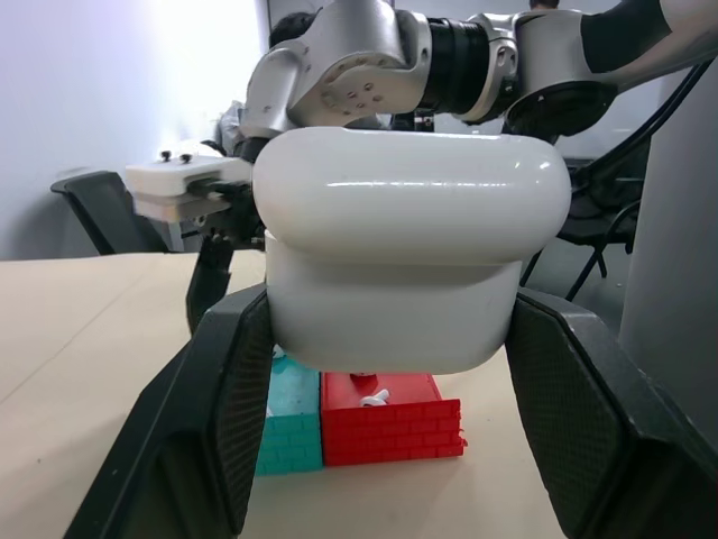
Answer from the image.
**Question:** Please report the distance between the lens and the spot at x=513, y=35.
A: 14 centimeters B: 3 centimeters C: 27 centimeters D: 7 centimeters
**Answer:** C

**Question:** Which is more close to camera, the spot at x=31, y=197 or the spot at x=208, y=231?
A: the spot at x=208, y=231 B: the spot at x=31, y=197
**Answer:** A

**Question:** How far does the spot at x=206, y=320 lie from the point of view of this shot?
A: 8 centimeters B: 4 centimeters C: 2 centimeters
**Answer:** A

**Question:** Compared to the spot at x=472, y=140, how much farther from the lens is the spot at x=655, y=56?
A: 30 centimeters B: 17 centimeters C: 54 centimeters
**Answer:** B

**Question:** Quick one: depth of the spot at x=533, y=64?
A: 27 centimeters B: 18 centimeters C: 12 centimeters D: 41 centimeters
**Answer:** A

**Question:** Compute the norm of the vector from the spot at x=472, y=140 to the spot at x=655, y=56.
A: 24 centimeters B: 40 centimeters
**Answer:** A

